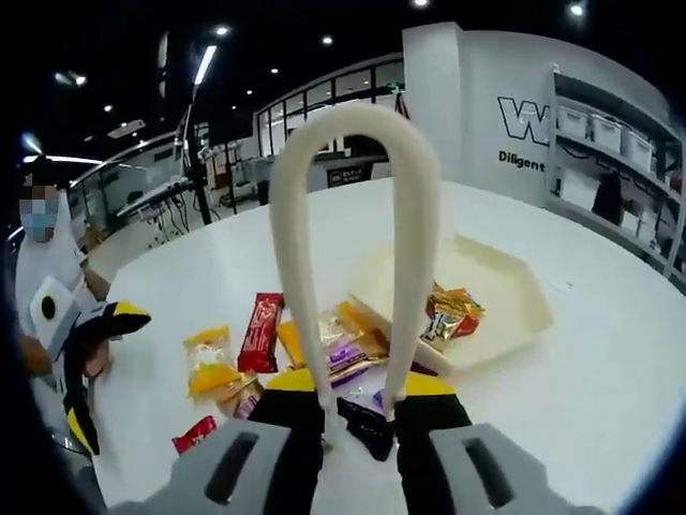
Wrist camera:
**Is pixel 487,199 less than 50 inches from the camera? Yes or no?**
yes

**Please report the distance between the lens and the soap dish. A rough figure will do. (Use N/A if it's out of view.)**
N/A

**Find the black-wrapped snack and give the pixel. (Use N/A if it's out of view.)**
367,421

